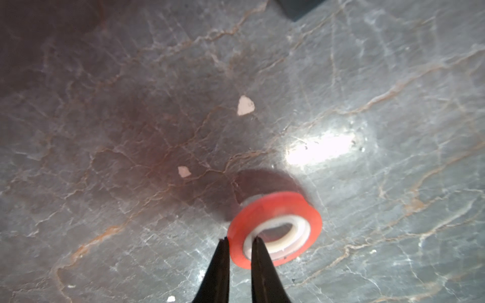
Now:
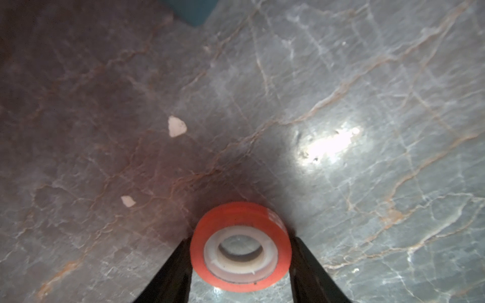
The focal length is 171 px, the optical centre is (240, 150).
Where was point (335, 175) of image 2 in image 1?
[375, 164]
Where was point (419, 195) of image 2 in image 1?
[440, 188]
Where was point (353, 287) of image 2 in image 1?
[368, 267]
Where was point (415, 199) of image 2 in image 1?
[436, 191]
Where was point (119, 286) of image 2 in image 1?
[155, 253]
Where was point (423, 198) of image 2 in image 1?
[443, 191]
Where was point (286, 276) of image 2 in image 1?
[312, 253]
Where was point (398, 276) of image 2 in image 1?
[408, 259]
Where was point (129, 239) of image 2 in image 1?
[176, 208]
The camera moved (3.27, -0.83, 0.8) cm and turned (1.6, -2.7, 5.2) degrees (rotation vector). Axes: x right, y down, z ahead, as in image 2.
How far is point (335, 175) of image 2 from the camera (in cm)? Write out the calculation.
Match in image 1: (375, 164)
Lens distortion: small
Corrected for the turn = (375, 164) rotated by (-1.6, 2.7, -5.2) degrees = (390, 156)
Disparity in x = 390 - 335 = 55 px
Pixels from centre = 390 - 240 = 150 px
Depth = (focal length · move right - pixels from centre · move ahead) / disparity = (171 · 3.27 - 150 · 0.8) / 55 = (559.17 - 120) / 55 = 439.17 / 55 = 8.0 cm
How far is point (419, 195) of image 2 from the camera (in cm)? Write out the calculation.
Match in image 1: (440, 188)
Lens distortion: small
Corrected for the turn = (440, 188) rotated by (-1.6, 2.7, -5.2) degrees = (464, 176)
Disparity in x = 464 - 419 = 45 px
Pixels from centre = 464 - 240 = 224 px
Depth = (focal length · move right - pixels from centre · move ahead) / disparity = (171 · 3.27 - 224 · 0.8) / 45 = (559.17 - 179.2) / 45 = 379.97 / 45 = 8.4 cm
